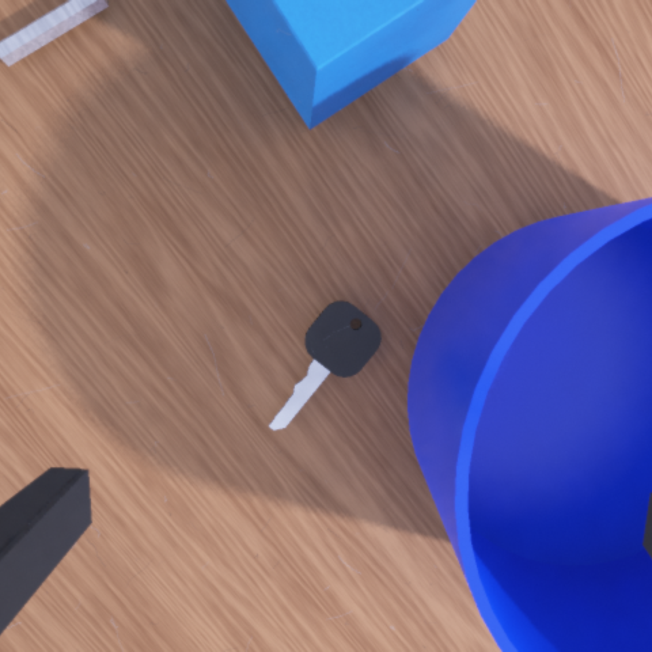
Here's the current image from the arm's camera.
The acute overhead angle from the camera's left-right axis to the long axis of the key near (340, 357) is 51 degrees.
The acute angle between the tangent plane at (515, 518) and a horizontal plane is 0 degrees.
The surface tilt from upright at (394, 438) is 90 degrees.
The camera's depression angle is 82 degrees.
